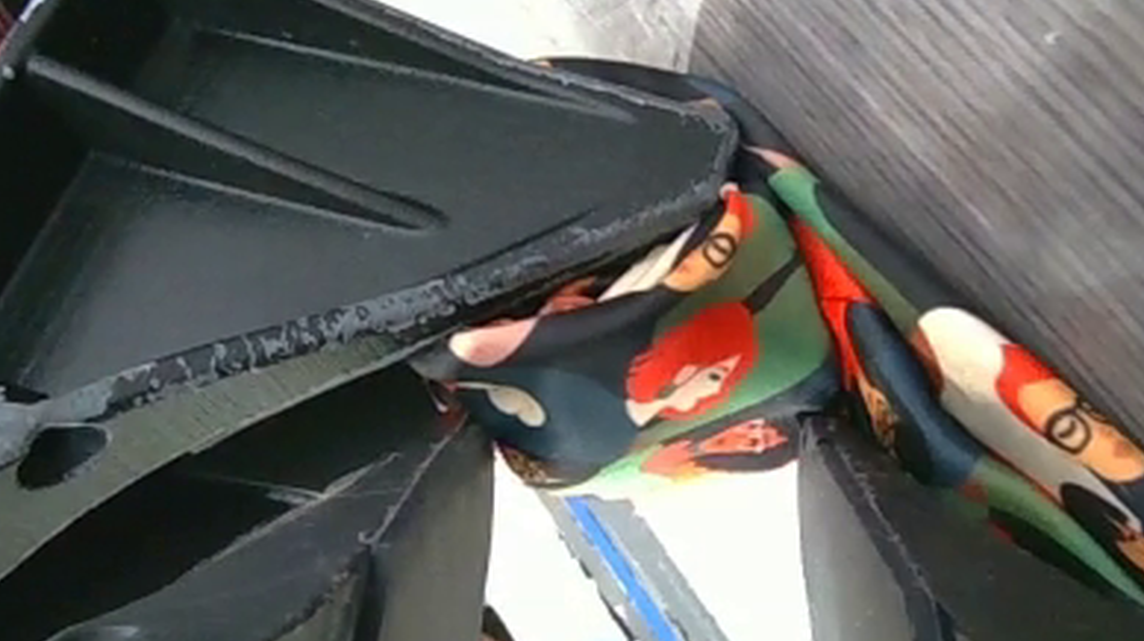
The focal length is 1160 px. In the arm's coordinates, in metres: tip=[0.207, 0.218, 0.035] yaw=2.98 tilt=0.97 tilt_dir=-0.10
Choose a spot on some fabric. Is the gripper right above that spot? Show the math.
Fabric: pixel (669, 369)
Going straight down, the gripper lands at: (641, 434)
Gap right in the picture ~ 0.005 m
Gap up in the picture ~ 0.020 m
Picture right, in the arm's axes = (cos(yaw), sin(yaw)) = (cos(2.98), sin(2.98)) = (-0.987, 0.161)
Picture up, in the arm's axes = (-sin(yaw), cos(yaw)) = (-0.161, -0.987)
Move = gap right * picture right + gap up * picture up = 0.005 * (-0.987, 0.161) + 0.020 * (-0.161, -0.987) = (-0.008, -0.019) m
Goal = tip + move = (0.207, 0.218) + (-0.008, -0.019) = (0.199, 0.199) m
Length of the move = sqrt((-0.008)**2 + (-0.019)**2) = 0.021 m
Lined up (within 0.02 m)? 0.021 >= 0.02, so no
